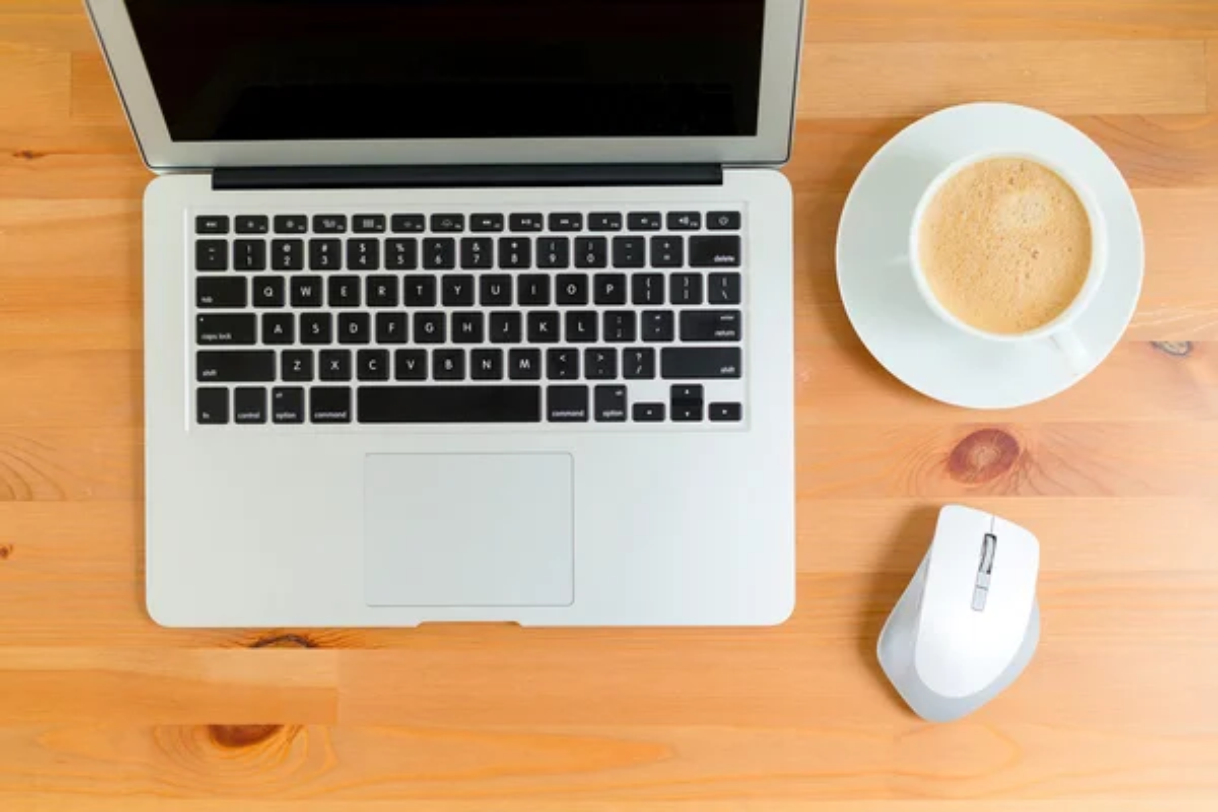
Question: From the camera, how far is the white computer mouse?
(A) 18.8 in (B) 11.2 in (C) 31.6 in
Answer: (C) 31.6 in

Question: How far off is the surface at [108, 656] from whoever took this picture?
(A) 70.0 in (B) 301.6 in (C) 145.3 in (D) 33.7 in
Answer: (D) 33.7 in

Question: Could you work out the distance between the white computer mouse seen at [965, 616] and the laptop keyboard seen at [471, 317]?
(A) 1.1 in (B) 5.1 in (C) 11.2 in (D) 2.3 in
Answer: (C) 11.2 in

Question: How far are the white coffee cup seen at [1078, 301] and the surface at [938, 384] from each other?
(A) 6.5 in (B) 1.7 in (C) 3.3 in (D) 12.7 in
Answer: (C) 3.3 in

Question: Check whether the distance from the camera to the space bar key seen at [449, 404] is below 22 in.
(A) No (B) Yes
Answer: (A) No

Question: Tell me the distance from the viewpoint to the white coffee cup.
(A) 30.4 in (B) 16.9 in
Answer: (A) 30.4 in

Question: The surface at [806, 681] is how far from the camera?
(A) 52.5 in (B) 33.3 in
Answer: (B) 33.3 in

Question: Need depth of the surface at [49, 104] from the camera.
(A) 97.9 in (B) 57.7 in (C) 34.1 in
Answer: (C) 34.1 in

